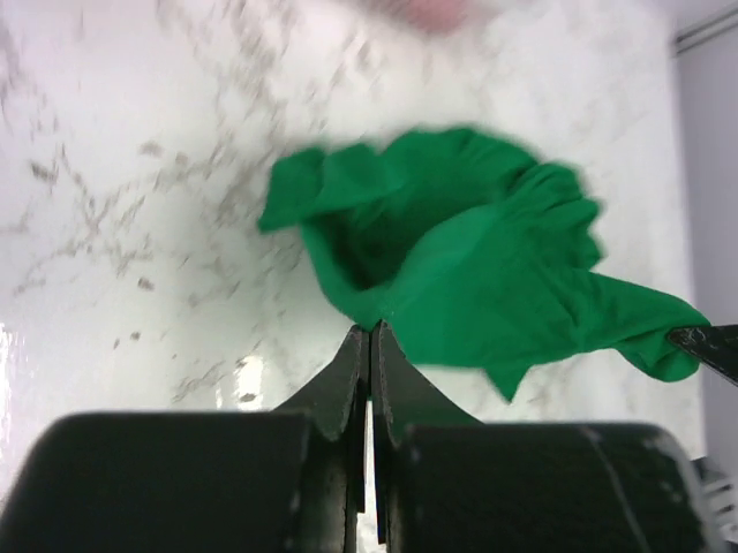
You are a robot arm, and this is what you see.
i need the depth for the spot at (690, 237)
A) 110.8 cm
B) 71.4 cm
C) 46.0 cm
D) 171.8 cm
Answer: B) 71.4 cm
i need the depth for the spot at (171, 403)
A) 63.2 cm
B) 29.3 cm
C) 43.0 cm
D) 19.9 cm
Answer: B) 29.3 cm
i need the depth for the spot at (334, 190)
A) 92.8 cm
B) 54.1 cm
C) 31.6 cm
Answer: C) 31.6 cm
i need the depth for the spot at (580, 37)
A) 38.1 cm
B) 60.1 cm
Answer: B) 60.1 cm
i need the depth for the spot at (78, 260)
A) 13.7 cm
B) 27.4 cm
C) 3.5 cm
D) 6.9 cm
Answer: B) 27.4 cm
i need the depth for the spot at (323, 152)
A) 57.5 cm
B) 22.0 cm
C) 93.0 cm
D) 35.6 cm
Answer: D) 35.6 cm
